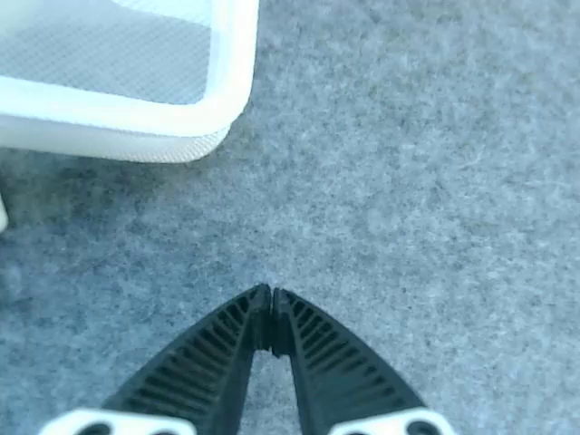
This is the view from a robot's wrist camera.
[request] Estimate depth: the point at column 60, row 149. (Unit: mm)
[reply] 118 mm or so.
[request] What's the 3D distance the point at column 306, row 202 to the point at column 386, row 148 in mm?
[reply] Best guess: 35 mm.
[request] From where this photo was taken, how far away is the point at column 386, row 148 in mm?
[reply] The camera is 145 mm from the point at column 386, row 148.
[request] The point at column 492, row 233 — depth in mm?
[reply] 143 mm or so.
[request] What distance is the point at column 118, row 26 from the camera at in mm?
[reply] That's 145 mm.
